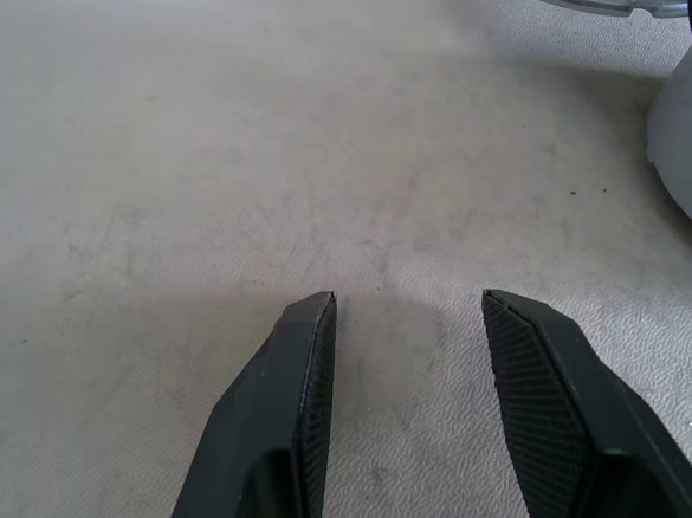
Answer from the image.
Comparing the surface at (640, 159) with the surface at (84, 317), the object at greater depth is the surface at (640, 159).
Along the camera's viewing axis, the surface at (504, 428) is 10 cm out.
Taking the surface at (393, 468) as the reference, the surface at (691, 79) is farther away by 3 cm.
